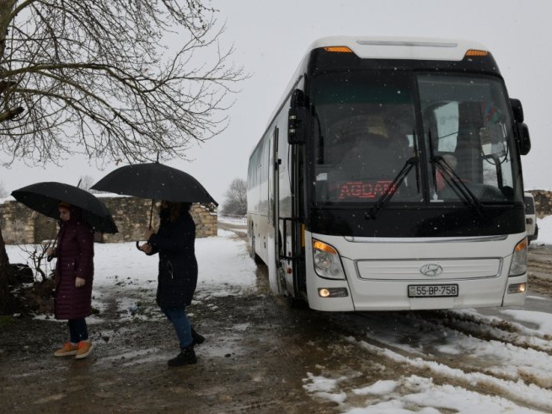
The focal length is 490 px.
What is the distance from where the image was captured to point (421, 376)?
13.7ft

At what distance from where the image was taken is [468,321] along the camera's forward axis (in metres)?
6.06

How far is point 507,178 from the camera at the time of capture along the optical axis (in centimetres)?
512

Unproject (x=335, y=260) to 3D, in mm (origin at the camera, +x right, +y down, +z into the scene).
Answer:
(591, 533, 4863)

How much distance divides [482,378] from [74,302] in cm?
385

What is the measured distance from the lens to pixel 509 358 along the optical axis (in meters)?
4.58

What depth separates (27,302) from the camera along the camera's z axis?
7.18 metres

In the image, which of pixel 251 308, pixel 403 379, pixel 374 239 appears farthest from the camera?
pixel 251 308

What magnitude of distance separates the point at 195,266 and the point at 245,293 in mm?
4142

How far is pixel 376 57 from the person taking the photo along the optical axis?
5288mm

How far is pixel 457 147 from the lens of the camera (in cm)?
512

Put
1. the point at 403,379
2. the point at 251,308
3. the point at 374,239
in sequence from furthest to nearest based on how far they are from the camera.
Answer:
1. the point at 251,308
2. the point at 374,239
3. the point at 403,379

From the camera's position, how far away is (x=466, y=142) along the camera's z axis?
514 cm

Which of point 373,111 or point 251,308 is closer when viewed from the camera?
point 373,111

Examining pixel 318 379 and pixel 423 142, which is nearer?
pixel 318 379

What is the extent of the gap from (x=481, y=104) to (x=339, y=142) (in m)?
1.60

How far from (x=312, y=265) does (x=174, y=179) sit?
162cm

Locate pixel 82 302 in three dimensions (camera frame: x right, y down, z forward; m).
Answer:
(-1.97, 0.97, 4.98)

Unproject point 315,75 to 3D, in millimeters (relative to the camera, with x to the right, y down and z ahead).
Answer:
(419, -1393, 5210)

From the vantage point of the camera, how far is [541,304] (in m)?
7.11

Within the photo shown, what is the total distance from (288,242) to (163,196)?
2.08 metres

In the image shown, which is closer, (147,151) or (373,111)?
(373,111)

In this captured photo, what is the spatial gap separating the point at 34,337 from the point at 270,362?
10.4ft
